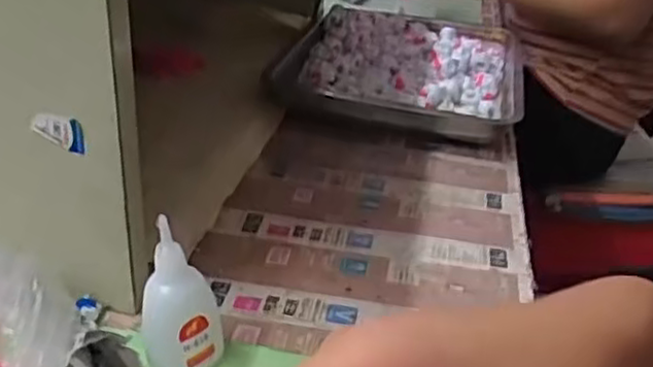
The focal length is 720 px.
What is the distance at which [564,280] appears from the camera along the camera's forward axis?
100.2 centimetres

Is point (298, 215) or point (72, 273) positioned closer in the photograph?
point (72, 273)

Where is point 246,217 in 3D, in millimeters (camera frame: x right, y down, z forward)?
(-62, 28, 563)

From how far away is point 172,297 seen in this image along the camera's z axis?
0.383 m

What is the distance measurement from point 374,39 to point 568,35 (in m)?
0.253

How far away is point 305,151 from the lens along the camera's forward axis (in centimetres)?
66.2

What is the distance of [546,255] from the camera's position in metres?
0.992

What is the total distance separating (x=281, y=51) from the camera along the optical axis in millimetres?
873

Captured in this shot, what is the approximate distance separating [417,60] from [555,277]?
1.340 feet

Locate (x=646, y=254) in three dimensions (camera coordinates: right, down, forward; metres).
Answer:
(0.461, 0.103, 1.013)

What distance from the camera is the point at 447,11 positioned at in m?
1.027

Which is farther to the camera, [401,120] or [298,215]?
[401,120]

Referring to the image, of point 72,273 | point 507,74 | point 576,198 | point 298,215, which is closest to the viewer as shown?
point 72,273

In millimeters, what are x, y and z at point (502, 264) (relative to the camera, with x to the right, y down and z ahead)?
(129, 60, 518)

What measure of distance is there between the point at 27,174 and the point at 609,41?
0.651 m

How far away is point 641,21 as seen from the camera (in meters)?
0.841

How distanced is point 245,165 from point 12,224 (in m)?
0.193

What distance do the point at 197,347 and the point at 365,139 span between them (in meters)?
0.334

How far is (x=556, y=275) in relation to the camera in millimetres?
1003

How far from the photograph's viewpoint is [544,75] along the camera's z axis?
921 mm

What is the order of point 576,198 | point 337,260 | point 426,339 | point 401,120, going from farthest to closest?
point 576,198 > point 401,120 > point 337,260 > point 426,339

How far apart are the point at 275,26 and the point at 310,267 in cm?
42.0

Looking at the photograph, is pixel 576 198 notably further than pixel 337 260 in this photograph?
Yes
